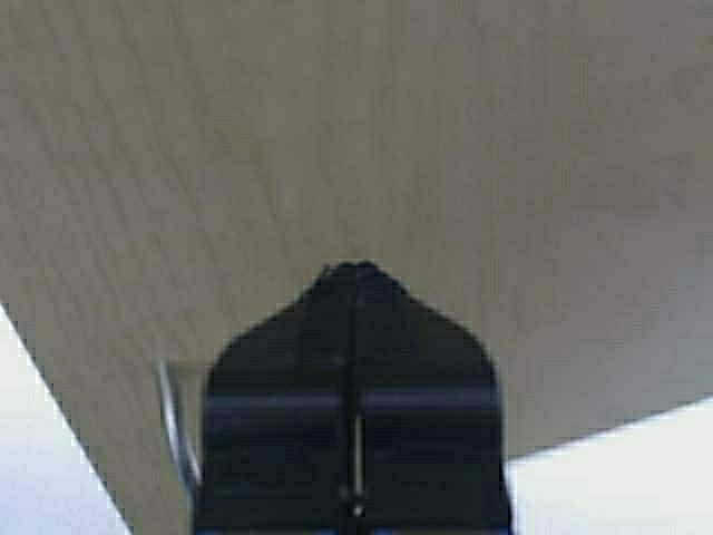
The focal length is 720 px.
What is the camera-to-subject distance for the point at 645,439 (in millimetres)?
718

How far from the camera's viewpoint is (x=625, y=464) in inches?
27.50

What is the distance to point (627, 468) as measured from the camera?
69.5 centimetres

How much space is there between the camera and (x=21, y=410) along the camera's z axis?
71.8cm

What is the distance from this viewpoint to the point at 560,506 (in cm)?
66.6

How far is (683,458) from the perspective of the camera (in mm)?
705

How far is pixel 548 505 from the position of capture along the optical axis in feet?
2.19
